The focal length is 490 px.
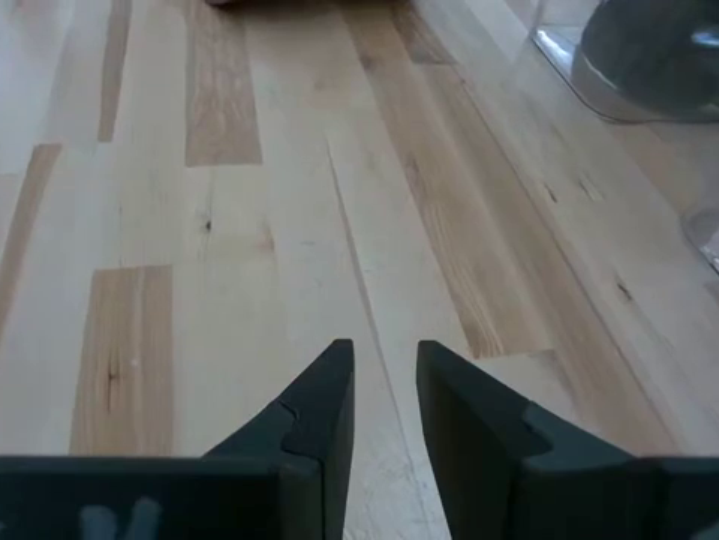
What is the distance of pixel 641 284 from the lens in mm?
279

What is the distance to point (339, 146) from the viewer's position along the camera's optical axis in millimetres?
318

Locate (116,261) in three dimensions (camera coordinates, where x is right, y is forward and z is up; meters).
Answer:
(-0.122, 0.238, 0.004)

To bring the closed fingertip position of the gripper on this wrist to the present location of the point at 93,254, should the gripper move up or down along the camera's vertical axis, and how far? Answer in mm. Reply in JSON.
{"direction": "up", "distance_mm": 27}

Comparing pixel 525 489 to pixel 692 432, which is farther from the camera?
pixel 692 432

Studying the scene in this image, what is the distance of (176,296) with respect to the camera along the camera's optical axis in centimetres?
23.1

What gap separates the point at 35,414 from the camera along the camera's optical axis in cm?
18.8

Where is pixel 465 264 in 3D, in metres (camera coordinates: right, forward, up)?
(0.057, 0.269, 0.003)

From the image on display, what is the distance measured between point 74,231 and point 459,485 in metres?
0.240

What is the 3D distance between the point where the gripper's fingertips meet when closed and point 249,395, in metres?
0.116

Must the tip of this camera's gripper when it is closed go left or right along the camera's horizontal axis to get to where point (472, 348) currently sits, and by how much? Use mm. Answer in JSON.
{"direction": "right", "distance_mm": 48}

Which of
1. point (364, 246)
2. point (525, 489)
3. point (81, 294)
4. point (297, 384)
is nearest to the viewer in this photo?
point (525, 489)

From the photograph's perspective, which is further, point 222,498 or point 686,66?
point 686,66

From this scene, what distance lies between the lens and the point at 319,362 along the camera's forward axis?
0.091 metres

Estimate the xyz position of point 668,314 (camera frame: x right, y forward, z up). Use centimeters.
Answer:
(16.7, 26.8, -2.4)

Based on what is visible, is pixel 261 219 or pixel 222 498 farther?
pixel 261 219

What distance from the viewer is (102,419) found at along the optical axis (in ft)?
0.626

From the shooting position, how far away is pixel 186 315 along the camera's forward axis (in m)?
0.225

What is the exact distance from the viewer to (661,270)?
0.288 m

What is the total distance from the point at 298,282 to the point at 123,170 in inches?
5.06

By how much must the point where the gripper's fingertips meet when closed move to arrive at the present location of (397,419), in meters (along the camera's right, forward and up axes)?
(0.010, 0.100, -0.045)

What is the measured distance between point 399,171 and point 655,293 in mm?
163

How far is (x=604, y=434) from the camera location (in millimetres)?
220

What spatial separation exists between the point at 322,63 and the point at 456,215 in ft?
0.574

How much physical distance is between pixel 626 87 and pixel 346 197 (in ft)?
0.817

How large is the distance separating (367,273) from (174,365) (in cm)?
10.5

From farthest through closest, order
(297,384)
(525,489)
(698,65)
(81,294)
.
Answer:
(698,65) → (81,294) → (297,384) → (525,489)
